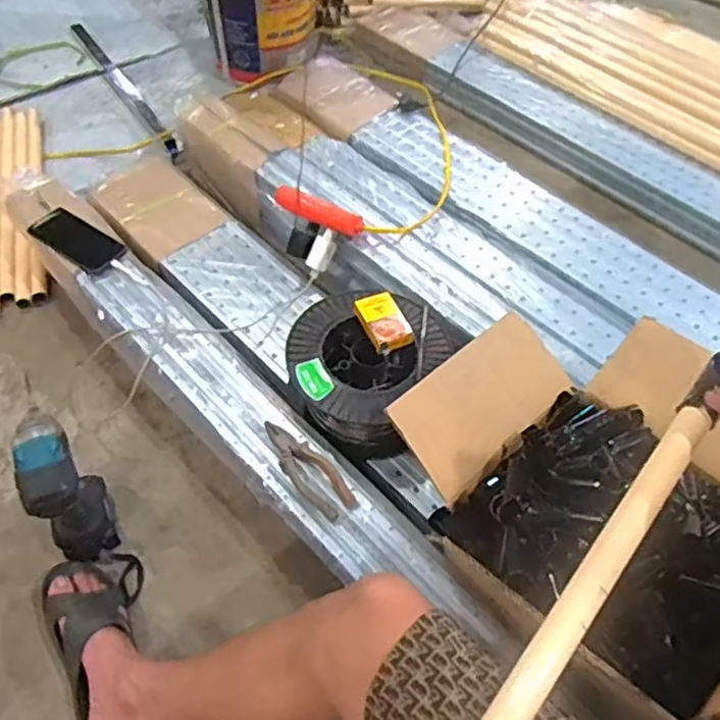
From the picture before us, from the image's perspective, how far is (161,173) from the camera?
4.308ft

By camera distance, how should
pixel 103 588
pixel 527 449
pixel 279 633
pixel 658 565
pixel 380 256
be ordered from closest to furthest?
pixel 279 633
pixel 658 565
pixel 527 449
pixel 103 588
pixel 380 256

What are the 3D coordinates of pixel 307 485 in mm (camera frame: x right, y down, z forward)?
(-69, 165, 871)

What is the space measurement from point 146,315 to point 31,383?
0.278m

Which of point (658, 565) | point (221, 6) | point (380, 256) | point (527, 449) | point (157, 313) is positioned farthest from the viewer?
point (221, 6)

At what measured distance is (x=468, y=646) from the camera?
50.9 cm

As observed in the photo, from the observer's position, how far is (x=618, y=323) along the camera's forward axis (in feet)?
3.774

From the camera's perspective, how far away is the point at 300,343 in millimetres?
968

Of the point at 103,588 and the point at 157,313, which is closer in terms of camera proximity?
the point at 103,588

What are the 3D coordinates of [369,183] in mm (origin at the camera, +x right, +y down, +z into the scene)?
(20, -357, 1338)

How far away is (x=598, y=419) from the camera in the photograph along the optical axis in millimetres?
842

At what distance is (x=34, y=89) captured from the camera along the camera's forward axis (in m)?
1.552

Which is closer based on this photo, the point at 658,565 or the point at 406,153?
the point at 658,565

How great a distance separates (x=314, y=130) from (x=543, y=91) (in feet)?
1.809

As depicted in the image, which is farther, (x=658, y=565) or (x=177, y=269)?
(x=177, y=269)

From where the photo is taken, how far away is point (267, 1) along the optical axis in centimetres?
145.4

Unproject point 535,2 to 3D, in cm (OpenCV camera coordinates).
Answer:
(43.1, -87.5, 162.3)

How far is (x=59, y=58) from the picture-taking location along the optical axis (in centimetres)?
161.4

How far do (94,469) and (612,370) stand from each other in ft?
2.587

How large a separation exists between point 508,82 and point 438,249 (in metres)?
0.597

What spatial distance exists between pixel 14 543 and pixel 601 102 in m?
1.472

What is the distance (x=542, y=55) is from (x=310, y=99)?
1.834ft

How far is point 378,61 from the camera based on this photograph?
1.736m
